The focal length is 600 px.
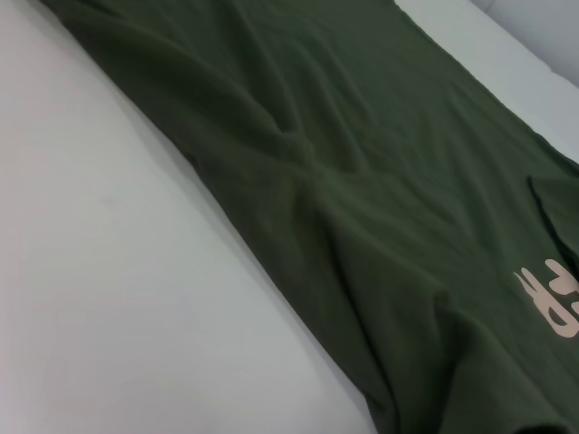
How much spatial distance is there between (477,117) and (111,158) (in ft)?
1.308

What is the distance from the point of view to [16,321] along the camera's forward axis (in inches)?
7.74

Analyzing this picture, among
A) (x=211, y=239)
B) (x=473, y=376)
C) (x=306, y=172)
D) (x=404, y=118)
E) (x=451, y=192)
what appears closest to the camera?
(x=473, y=376)

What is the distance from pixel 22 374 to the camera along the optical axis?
0.605 ft

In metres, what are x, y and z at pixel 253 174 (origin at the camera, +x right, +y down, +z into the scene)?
(-0.018, -0.021, 0.302)

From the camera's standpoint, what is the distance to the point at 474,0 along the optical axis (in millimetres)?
1070

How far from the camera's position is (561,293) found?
38.6cm

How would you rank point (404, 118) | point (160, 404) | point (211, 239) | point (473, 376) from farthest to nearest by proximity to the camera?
1. point (404, 118)
2. point (211, 239)
3. point (473, 376)
4. point (160, 404)

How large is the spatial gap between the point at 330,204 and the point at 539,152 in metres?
0.351

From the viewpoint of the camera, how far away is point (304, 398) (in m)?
0.229

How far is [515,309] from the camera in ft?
1.108

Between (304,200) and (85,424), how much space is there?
0.511 feet

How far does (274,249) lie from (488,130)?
0.356 m

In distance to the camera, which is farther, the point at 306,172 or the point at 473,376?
the point at 306,172

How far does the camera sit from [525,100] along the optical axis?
714 mm

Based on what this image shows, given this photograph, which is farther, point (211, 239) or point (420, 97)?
point (420, 97)

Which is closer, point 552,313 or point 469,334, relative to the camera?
point 469,334

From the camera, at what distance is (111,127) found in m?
0.299

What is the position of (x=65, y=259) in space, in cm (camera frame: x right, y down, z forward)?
(-8.3, 1.6, 22.4)

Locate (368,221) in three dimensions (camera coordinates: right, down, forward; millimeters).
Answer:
(44, 3, 334)

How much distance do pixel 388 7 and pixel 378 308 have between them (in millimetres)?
551

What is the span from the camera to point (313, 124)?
402 millimetres

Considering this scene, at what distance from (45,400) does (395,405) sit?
0.131 m
